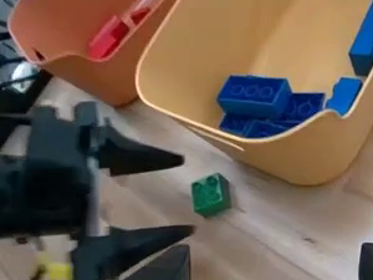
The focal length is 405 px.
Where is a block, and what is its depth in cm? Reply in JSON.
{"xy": [211, 194], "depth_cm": 39.0}
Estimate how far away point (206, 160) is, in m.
0.43
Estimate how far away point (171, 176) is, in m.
0.45
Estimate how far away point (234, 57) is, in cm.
40.0
